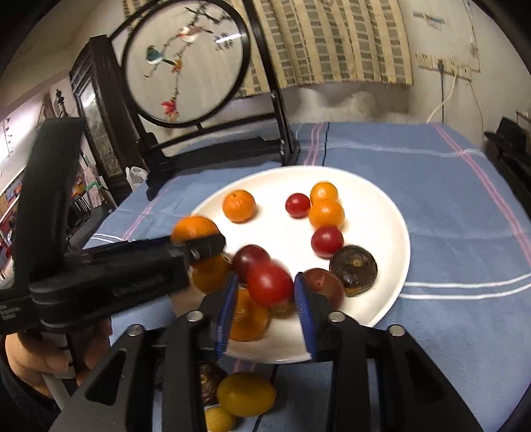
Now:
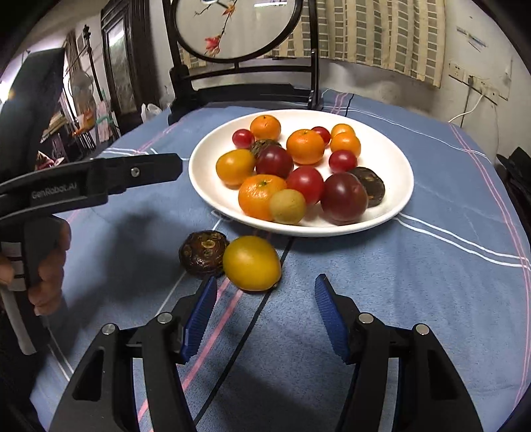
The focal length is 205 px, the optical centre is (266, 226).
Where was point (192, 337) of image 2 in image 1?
on the gripper
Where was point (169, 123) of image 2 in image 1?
[149, 199]
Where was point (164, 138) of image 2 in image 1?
[145, 220]
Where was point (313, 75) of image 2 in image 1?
[280, 122]
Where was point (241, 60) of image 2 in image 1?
[202, 120]
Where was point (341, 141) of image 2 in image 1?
[320, 211]
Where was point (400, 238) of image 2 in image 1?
[400, 316]
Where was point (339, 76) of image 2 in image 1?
[311, 100]
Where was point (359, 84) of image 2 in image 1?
[332, 103]
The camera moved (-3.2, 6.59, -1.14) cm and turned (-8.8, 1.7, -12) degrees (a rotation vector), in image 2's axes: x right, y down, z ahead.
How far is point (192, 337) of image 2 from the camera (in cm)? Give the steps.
In image 1: it moves with the camera, so can't triangulate
Estimated depth: about 7.1 cm
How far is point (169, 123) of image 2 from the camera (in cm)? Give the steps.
In image 1: (149, 199)
Lens distortion: too large to triangulate
Estimated depth: about 42.6 cm
